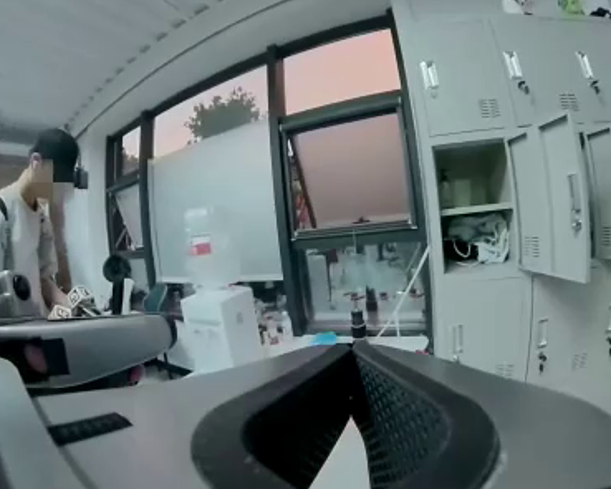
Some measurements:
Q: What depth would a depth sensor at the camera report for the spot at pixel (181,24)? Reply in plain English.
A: From where the picture was taken, the spot at pixel (181,24) is about 1.54 m away.
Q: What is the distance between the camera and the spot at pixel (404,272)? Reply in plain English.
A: The distance between the lens and the spot at pixel (404,272) is 1.62 m.
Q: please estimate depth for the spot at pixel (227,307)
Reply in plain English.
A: Looking through the camera, the spot at pixel (227,307) is about 1.28 m away.
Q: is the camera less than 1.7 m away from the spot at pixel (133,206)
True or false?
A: False
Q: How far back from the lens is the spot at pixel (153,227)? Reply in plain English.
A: In this image, the depth of the spot at pixel (153,227) is roughly 2.43 m.
